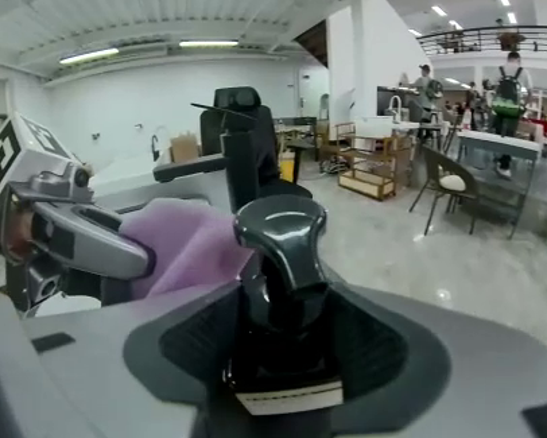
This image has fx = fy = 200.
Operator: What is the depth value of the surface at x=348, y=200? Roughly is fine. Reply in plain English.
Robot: The estimated depth of the surface at x=348, y=200 from the camera is 2.1 meters.
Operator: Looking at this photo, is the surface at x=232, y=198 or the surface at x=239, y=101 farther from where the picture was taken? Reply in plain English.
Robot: Comparing the surface at x=239, y=101 and the surface at x=232, y=198, the more distant object is the surface at x=239, y=101.
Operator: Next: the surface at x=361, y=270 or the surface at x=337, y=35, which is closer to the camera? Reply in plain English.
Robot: Comparing the surface at x=361, y=270 and the surface at x=337, y=35, the smaller distance from the camera belongs to the surface at x=361, y=270.
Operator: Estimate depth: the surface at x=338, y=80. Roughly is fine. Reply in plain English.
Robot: By my estimate, the surface at x=338, y=80 is 3.0 meters from the camera.
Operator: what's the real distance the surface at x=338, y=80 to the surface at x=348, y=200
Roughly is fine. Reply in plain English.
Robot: Between the surface at x=338, y=80 and the surface at x=348, y=200, the distance is 2.4 meters.
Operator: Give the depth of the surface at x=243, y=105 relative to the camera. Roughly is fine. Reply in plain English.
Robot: The surface at x=243, y=105 lies at roughly 1.3 meters from the camera.
